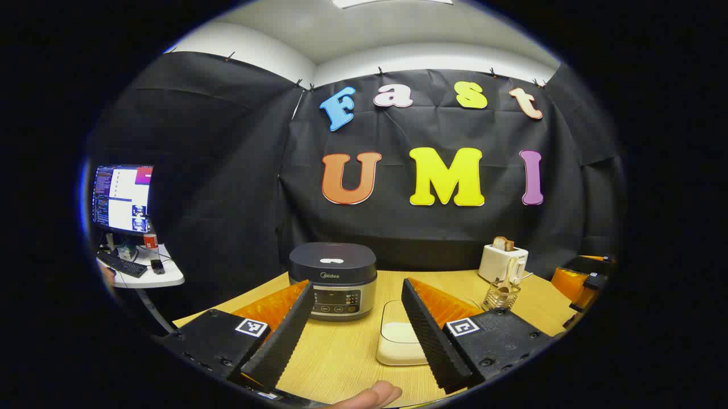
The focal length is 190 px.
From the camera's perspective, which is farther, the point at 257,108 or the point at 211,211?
the point at 257,108

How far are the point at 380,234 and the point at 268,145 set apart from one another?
0.83 m

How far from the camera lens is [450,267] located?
0.71 metres

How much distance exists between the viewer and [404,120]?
786mm

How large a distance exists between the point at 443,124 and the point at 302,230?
940 millimetres

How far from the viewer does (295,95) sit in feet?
3.24

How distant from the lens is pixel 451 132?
699mm

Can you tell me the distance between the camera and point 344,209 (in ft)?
2.73

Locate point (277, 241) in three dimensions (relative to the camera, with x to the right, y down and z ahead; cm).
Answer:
(-47.5, 22.2, 90.5)

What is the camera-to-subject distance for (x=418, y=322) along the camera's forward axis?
8.9 cm

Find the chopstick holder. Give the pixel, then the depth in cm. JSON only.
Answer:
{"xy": [501, 295], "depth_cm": 24.6}

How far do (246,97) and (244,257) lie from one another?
3.346 feet

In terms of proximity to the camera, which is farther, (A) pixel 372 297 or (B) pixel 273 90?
(B) pixel 273 90

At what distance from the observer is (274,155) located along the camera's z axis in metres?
0.92

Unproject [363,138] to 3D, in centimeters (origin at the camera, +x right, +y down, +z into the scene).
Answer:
(-0.1, -39.6, 86.8)

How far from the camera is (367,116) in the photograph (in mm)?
875

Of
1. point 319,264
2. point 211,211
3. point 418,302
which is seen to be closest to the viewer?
point 418,302

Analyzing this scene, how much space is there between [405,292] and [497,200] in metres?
0.74

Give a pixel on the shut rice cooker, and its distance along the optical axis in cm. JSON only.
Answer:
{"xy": [333, 278], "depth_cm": 31.6}
